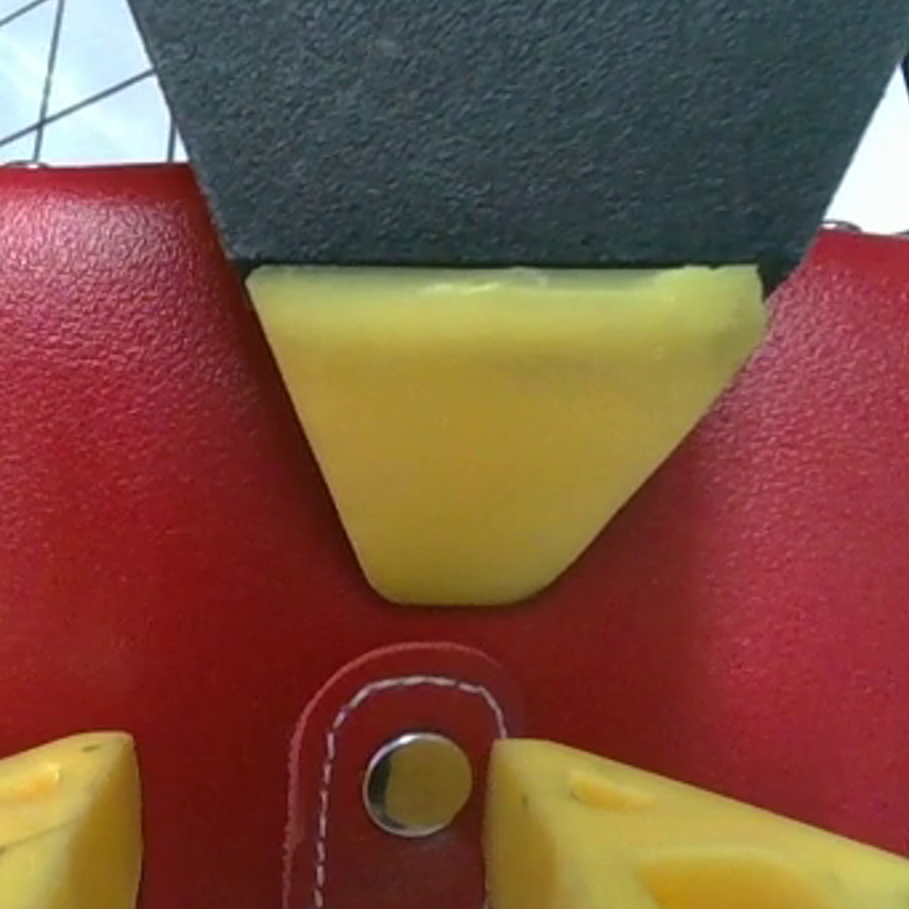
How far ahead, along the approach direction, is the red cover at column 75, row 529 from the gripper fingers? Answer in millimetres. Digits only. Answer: 7
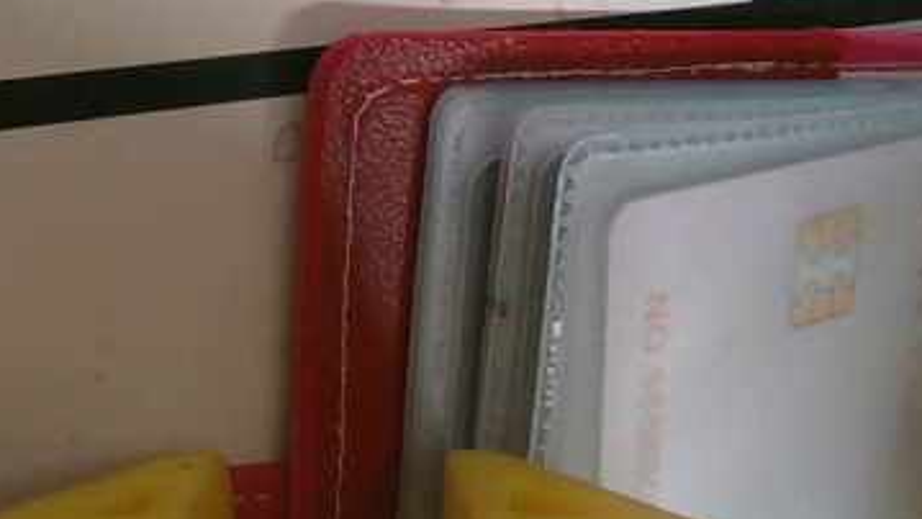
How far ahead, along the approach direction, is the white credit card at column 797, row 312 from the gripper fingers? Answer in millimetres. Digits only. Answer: 10
